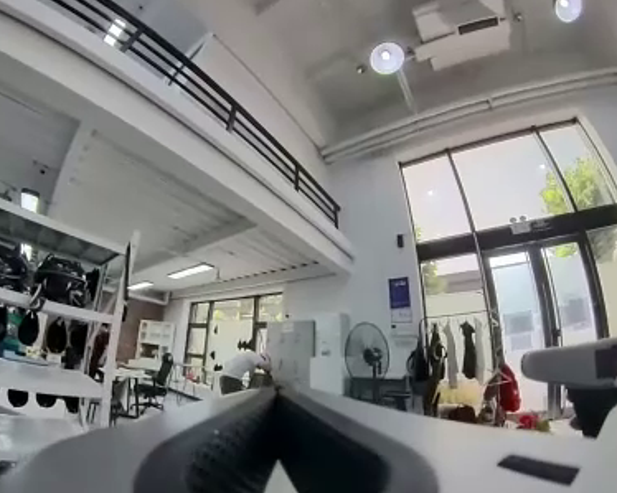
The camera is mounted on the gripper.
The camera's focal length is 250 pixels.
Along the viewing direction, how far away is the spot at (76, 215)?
2.539 metres

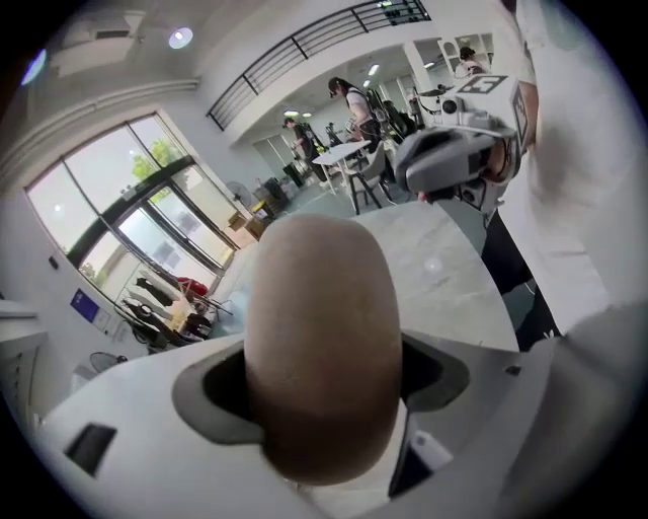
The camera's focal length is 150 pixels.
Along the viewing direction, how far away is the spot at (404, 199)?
1.954 metres

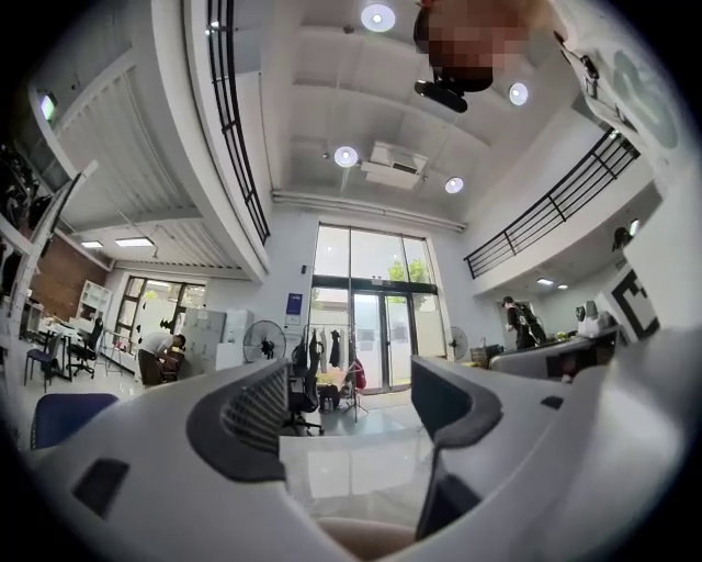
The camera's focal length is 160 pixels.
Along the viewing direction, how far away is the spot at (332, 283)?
3.977 metres

